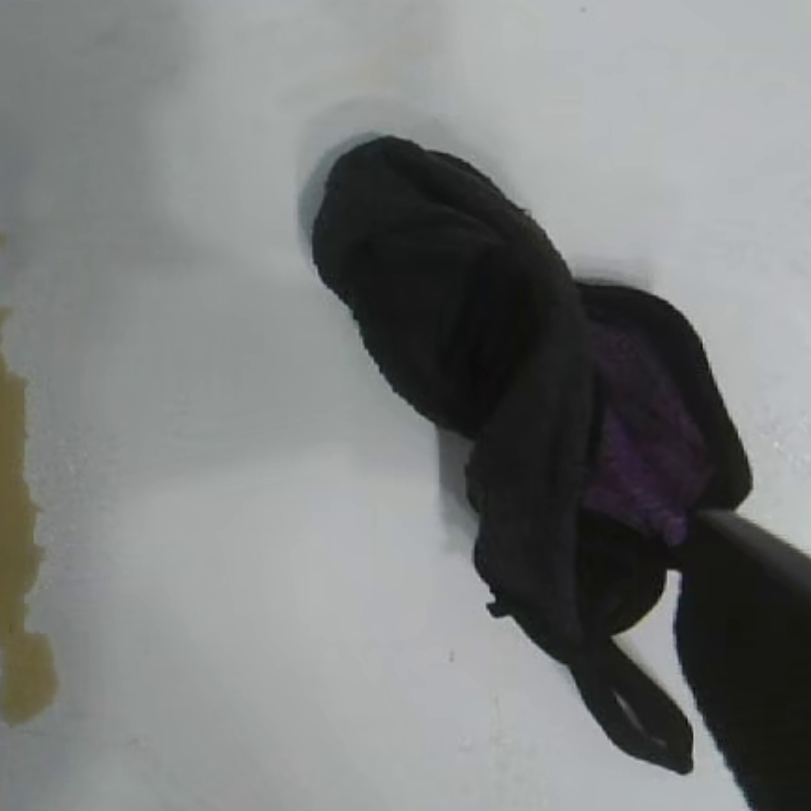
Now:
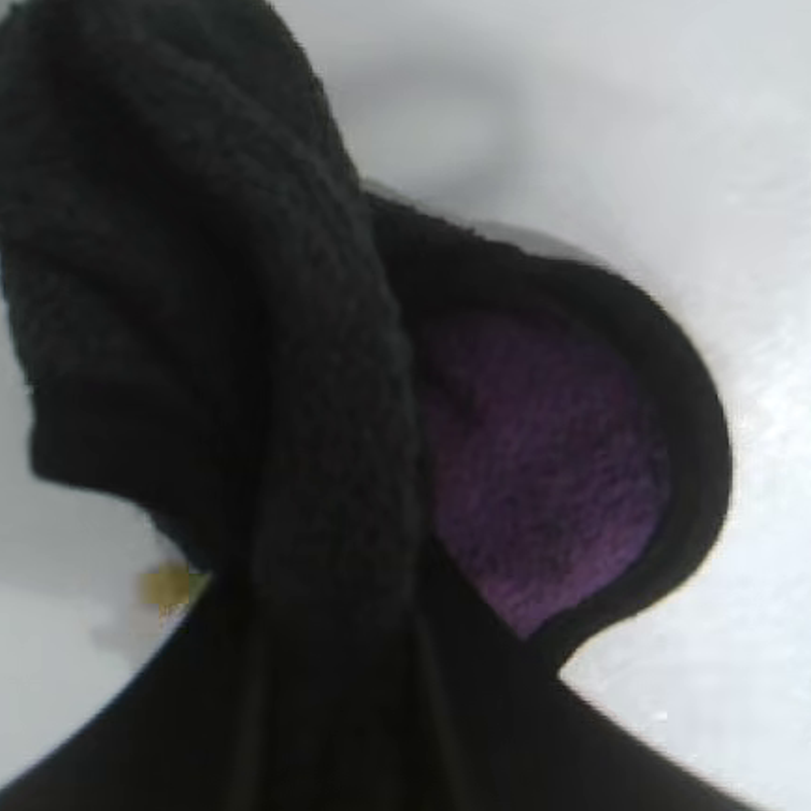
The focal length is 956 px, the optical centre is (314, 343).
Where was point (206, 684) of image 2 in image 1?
on the gripper
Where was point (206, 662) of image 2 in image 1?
on the gripper
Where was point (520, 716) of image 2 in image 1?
on the gripper
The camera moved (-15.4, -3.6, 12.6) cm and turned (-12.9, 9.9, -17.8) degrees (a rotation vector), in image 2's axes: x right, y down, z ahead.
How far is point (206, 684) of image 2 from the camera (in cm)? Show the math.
Same point in image 1: it moves with the camera, so can't triangulate
Estimated depth: about 8.1 cm
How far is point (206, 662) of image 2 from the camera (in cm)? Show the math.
Same point in image 1: it moves with the camera, so can't triangulate
Estimated depth: about 8.5 cm
